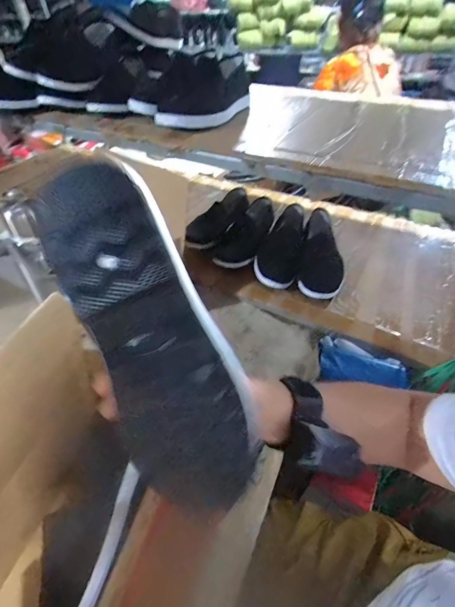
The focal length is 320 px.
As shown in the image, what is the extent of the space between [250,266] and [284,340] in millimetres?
181

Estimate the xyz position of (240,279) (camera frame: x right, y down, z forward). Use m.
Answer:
(0.029, -0.052, 0.698)

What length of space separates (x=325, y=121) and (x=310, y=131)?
0.06 metres

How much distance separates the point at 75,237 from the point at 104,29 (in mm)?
812

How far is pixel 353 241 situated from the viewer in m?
0.90

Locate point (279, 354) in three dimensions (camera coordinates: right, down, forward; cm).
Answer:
(10.6, 10.2, 63.5)

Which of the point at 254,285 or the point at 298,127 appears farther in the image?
the point at 298,127

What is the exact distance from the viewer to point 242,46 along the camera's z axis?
86.07 inches

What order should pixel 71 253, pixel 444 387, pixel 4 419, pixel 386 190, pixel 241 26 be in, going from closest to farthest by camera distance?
pixel 71 253
pixel 4 419
pixel 386 190
pixel 444 387
pixel 241 26

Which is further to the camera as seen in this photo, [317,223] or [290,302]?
[317,223]

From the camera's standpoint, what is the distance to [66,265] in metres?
0.19

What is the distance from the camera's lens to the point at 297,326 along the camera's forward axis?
2.199ft

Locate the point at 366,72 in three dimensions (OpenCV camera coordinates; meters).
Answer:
(0.567, -0.937, 1.281)

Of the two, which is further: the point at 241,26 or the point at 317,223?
the point at 241,26

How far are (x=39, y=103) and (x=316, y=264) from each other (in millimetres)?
700

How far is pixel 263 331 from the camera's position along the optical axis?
68.4cm

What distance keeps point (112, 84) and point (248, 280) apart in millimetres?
577

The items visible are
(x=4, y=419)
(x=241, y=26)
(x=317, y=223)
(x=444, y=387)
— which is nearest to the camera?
(x=4, y=419)

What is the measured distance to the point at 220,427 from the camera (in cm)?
21.2

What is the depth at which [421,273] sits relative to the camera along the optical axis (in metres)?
0.78

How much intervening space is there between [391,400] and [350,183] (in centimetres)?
29.1

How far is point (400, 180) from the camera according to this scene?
1.414 feet

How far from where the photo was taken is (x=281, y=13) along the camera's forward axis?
1.85 meters
